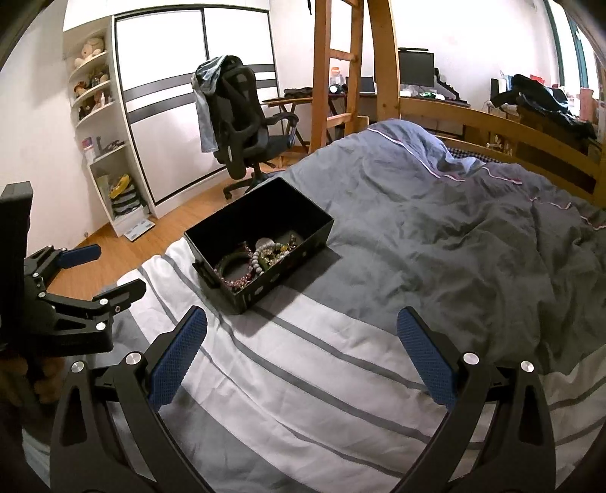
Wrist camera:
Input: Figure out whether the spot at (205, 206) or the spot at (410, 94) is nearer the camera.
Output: the spot at (410, 94)
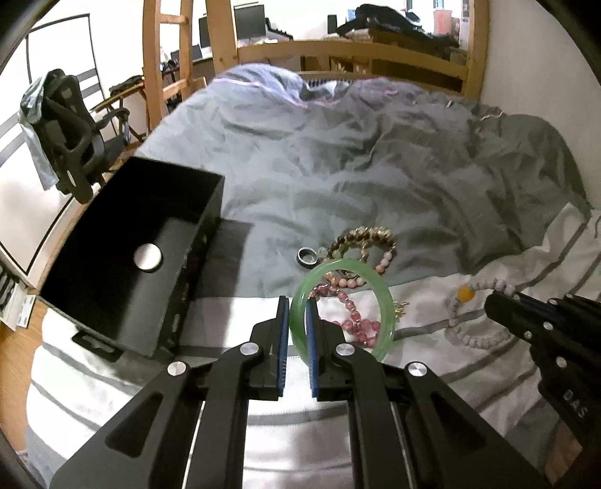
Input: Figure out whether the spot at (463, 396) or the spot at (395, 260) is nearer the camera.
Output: the spot at (463, 396)
